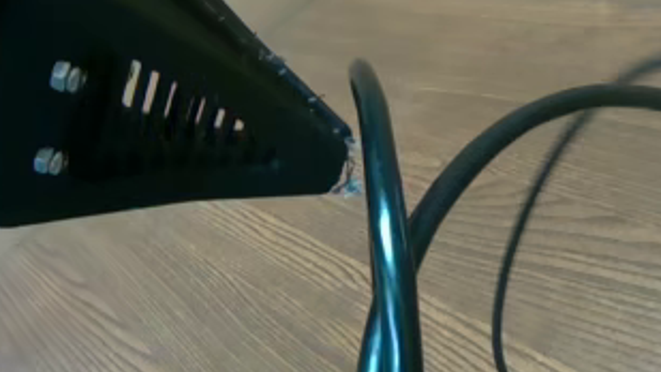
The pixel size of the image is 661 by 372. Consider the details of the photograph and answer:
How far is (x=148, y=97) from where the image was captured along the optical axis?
157 mm

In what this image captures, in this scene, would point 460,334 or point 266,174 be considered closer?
point 266,174

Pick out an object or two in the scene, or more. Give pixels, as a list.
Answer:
- cable (388, 270)

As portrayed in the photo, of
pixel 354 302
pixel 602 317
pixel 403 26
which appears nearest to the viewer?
pixel 602 317

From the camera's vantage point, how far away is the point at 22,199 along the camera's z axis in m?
0.157

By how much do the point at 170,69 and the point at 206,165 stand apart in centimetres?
2.7

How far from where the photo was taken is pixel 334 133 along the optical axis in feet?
0.537

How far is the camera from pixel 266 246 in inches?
25.64

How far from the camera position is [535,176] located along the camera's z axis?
544 millimetres

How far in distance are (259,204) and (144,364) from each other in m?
0.188

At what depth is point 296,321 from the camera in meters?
0.559

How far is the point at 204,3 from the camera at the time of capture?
0.514ft

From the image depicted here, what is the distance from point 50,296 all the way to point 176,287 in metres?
0.186

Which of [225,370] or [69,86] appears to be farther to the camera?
[225,370]

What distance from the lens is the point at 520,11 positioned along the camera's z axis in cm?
74.8

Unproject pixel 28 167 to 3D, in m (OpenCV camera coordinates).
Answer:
(-0.063, -0.004, 0.153)

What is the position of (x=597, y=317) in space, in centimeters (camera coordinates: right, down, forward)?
(17.0, 8.4, 42.5)

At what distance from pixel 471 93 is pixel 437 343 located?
292mm
